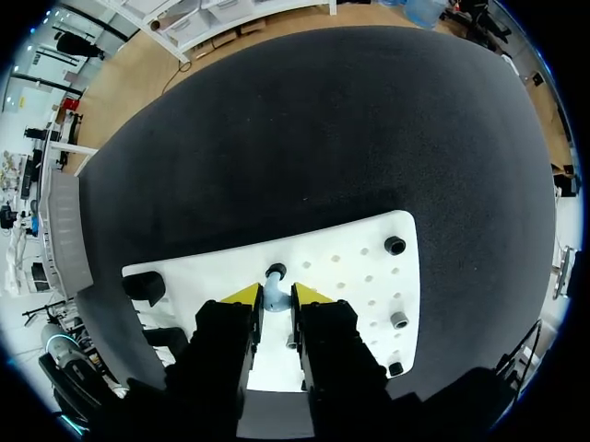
What is the depth value of the pale blue earbud at <274, 293>?
A) 4.4 cm
B) 9.5 cm
C) 20.2 cm
D) 43.1 cm
B) 9.5 cm
What distance separates point <383, 140> from the camera?
A) 11.6 cm
B) 21.5 cm
C) 6.3 cm
D) 39.6 cm
A) 11.6 cm
Point <123, 229> is how far from the camera?
A) 58.7 cm
B) 32.2 cm
C) 9.7 cm
D) 17.7 cm
D) 17.7 cm
In the actual world, point <165, 86> is how far from the pale blue earbud at <274, 293>?
A) 35.6 cm
B) 100.8 cm
C) 59.9 cm
D) 169.6 cm
D) 169.6 cm
What's the depth to point <330, 91>?
A) 12.2 cm
B) 3.8 cm
C) 6.8 cm
D) 2.1 cm
A) 12.2 cm
